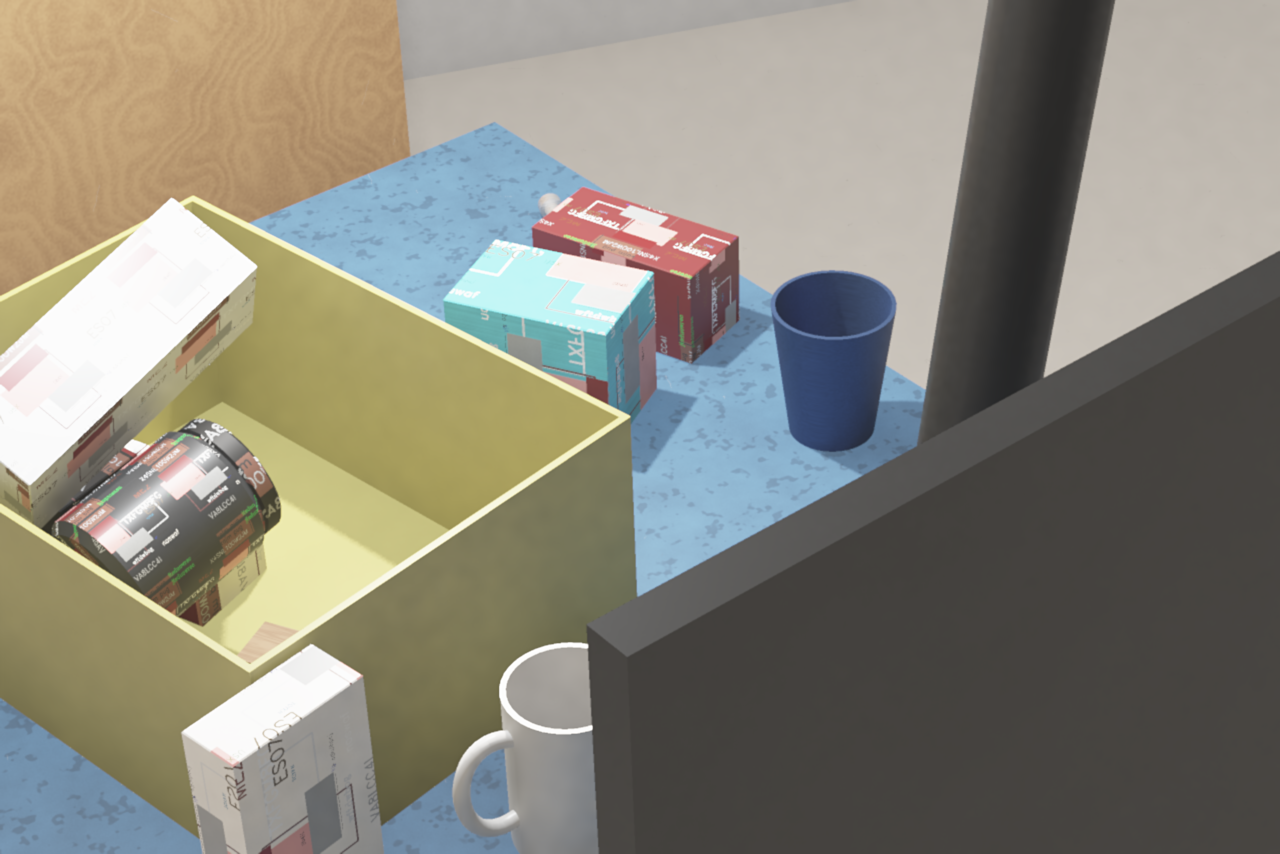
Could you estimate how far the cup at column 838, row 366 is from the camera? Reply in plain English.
Roughly 1.78 meters.

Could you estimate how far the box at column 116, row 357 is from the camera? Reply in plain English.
Roughly 1.59 meters.

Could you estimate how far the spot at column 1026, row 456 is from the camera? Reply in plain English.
Roughly 0.89 meters.

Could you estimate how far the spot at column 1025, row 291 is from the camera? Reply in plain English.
Roughly 1.30 meters.

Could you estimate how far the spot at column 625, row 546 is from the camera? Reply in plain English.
Roughly 1.64 meters.

